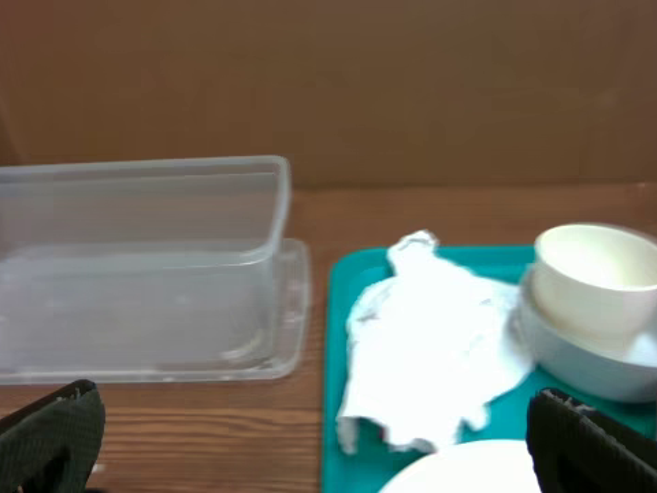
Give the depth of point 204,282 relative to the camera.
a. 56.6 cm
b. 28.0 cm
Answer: b.
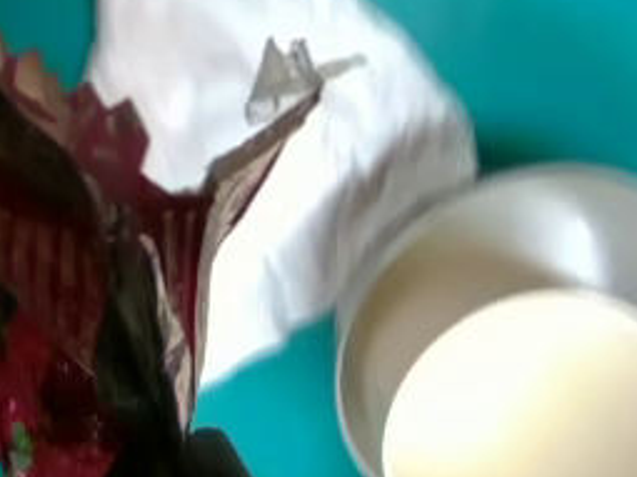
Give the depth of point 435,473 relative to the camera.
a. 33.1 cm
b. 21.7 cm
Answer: b.
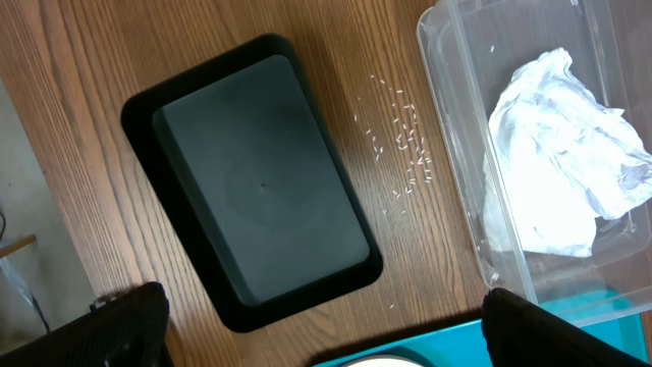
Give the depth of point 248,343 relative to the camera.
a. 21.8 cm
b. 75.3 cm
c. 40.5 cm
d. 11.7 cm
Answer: c.
